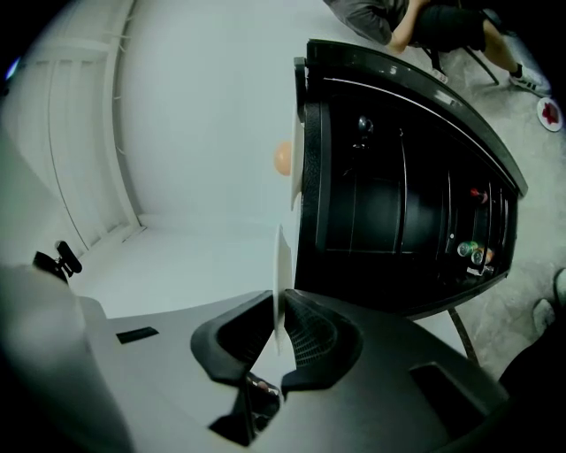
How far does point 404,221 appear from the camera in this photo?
0.398 m

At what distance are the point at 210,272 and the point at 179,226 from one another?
0.701 metres

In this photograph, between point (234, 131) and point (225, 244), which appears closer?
point (234, 131)

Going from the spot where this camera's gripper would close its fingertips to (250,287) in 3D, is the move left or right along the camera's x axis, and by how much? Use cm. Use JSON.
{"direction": "left", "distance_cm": 16.2}

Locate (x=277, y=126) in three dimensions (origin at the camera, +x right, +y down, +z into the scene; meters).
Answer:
(-0.034, -0.556, 0.643)

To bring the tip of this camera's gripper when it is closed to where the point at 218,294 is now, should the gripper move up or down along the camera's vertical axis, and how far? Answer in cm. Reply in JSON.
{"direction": "down", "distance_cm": 29.5}

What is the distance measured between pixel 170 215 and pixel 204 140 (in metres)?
0.775

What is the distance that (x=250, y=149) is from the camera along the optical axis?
0.722 metres

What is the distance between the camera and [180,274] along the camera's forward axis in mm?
671

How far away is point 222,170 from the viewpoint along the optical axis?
2.614ft

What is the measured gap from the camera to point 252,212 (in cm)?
93.0

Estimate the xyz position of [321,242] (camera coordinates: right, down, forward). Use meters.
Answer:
(0.042, 0.019, 0.142)

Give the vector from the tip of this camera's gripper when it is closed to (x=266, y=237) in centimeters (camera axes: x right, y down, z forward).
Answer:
(-12.0, 3.7, 90.4)

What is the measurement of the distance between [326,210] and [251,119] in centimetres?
79.8

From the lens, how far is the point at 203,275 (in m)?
0.687

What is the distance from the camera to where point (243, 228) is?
1002 mm

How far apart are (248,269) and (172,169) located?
94.5 cm

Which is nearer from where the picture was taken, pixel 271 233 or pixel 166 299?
pixel 166 299

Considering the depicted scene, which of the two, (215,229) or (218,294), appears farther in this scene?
(215,229)

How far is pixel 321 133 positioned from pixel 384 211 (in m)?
0.425

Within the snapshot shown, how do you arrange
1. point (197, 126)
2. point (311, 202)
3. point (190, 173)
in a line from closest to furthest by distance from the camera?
point (311, 202) < point (197, 126) < point (190, 173)

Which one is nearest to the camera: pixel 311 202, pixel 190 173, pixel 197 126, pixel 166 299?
pixel 311 202

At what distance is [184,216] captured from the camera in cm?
100.6

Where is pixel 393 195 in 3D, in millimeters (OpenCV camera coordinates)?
(392, -107, 393)

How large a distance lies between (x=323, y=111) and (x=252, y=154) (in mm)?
714

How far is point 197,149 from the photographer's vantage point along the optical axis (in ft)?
2.391

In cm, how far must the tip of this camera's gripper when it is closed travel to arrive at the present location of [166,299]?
80.8
